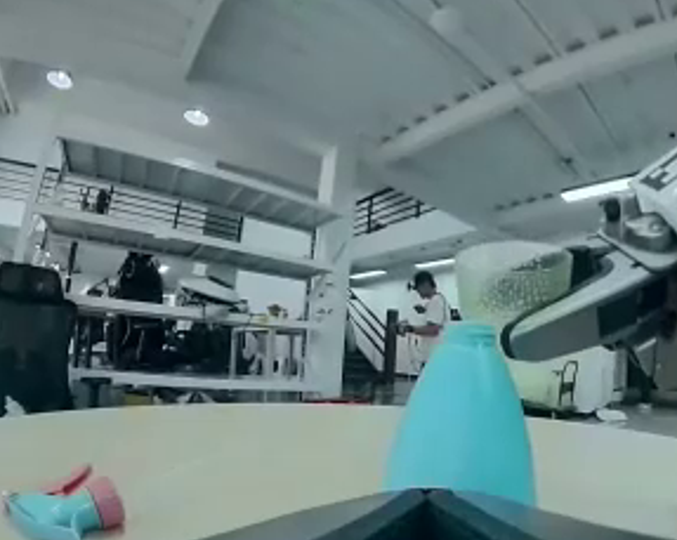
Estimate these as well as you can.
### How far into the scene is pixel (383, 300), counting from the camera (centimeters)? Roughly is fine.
Pixel (383, 300) sits about 631 centimeters away.

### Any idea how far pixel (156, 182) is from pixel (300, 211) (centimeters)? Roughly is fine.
Estimated: 103 centimeters.

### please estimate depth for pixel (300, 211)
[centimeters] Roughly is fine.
Looks like 274 centimeters.

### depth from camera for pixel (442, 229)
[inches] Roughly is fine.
I'd estimate 202 inches.

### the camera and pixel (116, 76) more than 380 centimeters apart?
No.

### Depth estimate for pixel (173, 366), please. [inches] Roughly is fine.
I'd say 110 inches.

